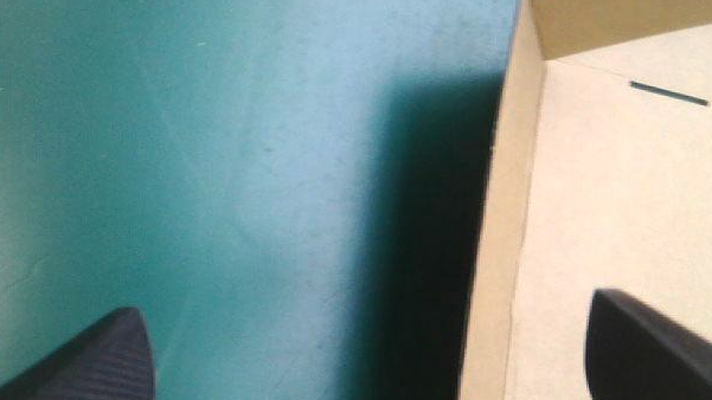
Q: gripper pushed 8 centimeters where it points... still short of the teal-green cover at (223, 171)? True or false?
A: true
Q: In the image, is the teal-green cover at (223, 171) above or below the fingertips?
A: above
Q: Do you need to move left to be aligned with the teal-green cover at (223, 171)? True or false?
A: true
